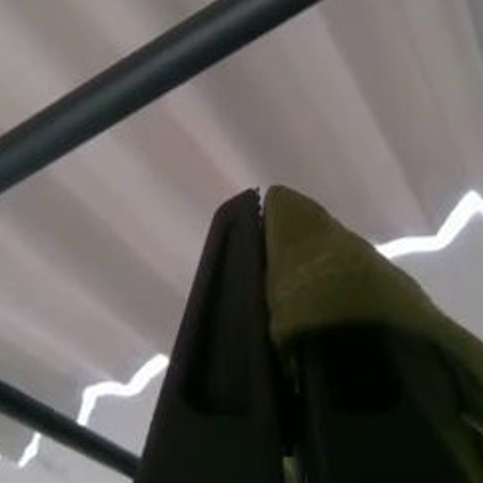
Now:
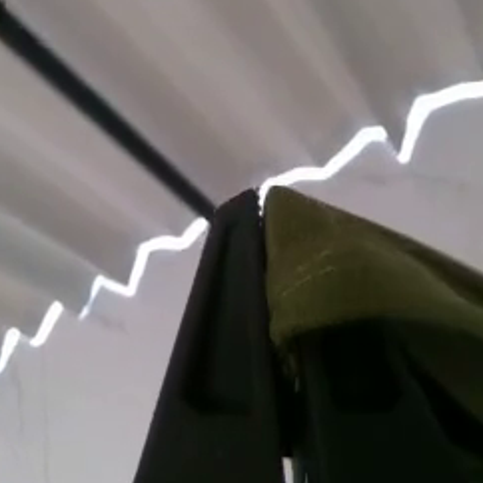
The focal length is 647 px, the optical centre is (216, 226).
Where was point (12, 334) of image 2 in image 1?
out of view
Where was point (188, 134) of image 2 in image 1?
[136, 285]
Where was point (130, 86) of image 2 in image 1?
[75, 243]
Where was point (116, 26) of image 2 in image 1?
[61, 190]
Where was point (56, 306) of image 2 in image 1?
out of view
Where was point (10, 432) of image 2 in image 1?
out of view
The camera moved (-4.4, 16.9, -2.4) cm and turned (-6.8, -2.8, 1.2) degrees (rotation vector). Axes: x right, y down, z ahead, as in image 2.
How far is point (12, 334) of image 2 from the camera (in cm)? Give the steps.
Match in image 1: out of view, so can't triangulate
Estimated depth ≈ 183.5 cm
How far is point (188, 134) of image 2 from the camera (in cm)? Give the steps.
Match in image 1: (136, 285)
Lens distortion: small
With the camera's turn undone = (136, 285) rotated by (6.8, 2.8, -1.2) degrees = (169, 209)
Disparity in y = 209 - 134 = 75 px
Pixels from centre = 209 - 226 = -17 px
Depth = (focal length × move down - pixels from centre × move ahead) / disparity = (647 × 16.9 - (-17) × (-2.4)) / 75 = (10934.3 - 40.8) / 75 = 10893.5 / 75 = 145.2 cm
